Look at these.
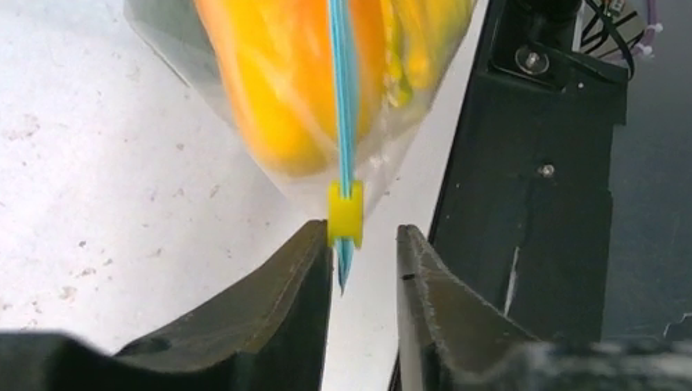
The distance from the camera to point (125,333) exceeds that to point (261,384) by 31.3 cm.
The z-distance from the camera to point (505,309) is 41.7 cm.
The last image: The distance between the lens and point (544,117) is 49.0 cm.
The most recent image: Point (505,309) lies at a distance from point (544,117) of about 17.1 cm.
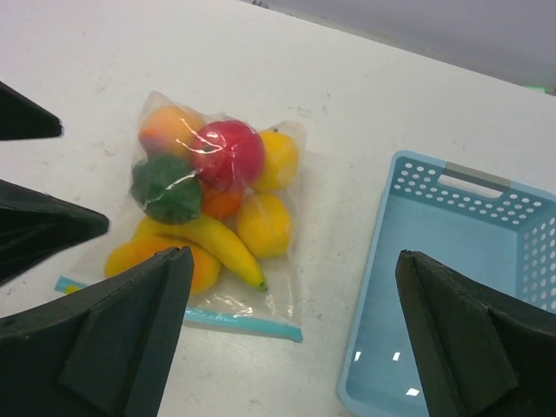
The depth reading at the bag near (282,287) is 45.8 cm.
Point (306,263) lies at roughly 47.2 cm from the camera.
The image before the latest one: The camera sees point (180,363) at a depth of 6.5 cm.
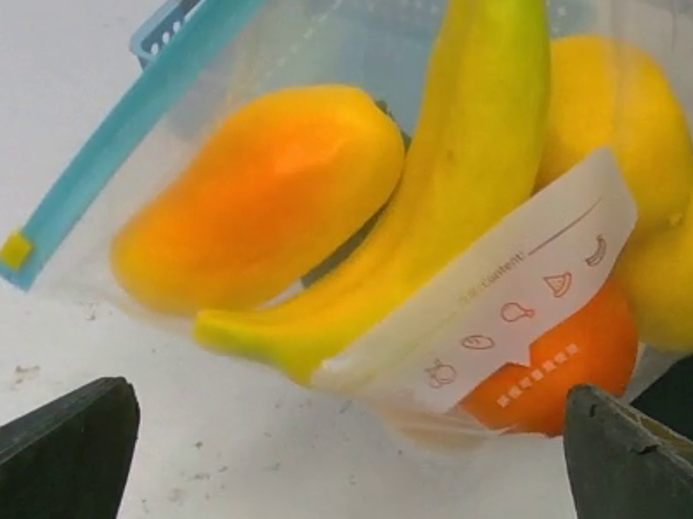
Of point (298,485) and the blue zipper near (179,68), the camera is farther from point (298,485).
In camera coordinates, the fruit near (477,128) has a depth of 23.5 cm.
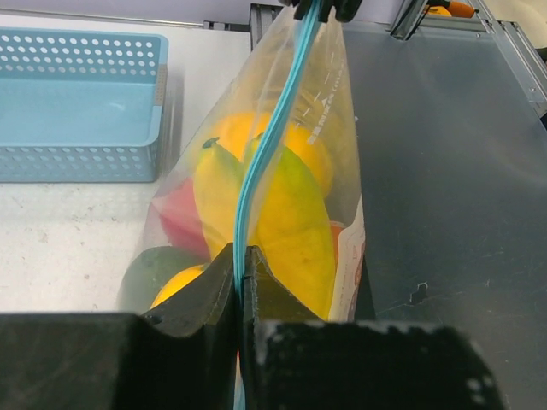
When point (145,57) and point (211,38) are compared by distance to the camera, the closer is point (145,57).
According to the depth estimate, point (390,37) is 74.4 cm from the camera.
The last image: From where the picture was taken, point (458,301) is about 45.7 cm away.
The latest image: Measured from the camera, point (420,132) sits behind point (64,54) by 8.7 cm.
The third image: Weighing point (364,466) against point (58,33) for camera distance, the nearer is point (364,466).
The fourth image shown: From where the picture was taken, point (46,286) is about 39.3 cm away.
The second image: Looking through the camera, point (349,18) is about 69.0 cm away.
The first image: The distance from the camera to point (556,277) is 43.1 cm.
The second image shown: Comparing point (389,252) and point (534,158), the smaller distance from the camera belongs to point (389,252).
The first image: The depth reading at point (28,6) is 48.9 cm.
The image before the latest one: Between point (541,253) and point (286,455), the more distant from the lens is point (286,455).
